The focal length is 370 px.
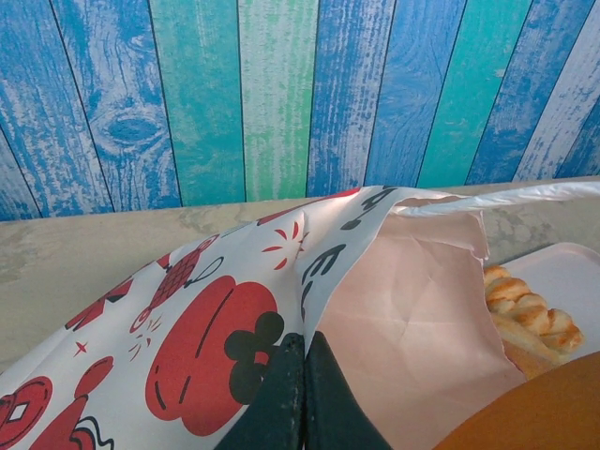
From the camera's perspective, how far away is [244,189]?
0.553 m

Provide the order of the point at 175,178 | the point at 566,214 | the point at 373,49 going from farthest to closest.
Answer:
the point at 566,214, the point at 175,178, the point at 373,49

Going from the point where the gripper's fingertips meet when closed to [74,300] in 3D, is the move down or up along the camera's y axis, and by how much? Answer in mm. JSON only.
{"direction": "down", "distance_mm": 48}

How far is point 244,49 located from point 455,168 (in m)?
0.387

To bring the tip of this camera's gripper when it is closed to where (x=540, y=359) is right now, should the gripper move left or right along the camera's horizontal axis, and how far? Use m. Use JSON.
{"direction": "right", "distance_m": 0.201}

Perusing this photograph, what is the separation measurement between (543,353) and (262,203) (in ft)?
1.251

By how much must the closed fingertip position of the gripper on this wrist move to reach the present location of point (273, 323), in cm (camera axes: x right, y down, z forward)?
(-1.1, 0.2, 3.4)

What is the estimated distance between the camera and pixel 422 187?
61.9 centimetres

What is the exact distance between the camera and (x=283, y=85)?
18.66 inches

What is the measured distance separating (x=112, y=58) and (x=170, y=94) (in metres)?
0.071

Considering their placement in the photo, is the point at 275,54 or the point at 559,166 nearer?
the point at 275,54

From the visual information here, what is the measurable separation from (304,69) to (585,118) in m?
0.489

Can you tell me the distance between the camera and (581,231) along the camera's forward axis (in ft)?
1.754

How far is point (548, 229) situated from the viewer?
1.752 feet

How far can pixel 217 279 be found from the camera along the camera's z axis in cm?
16.0

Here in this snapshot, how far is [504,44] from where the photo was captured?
500 millimetres

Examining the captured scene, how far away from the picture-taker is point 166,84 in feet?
1.455

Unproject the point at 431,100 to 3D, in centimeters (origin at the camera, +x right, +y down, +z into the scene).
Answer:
(18.8, -18.1, 52.8)

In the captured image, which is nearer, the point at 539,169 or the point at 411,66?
the point at 411,66

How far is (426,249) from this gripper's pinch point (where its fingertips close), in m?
0.090

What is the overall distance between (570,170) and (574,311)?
37.3cm

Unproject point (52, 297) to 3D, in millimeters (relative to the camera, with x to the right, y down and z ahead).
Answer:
(-270, 78, 391)

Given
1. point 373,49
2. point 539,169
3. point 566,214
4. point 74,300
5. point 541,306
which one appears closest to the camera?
point 541,306

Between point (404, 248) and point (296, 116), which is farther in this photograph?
point (296, 116)

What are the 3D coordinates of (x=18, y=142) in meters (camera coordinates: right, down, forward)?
(-0.348, -0.102, 0.444)

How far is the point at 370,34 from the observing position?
1.499ft

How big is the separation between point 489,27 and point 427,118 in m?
0.137
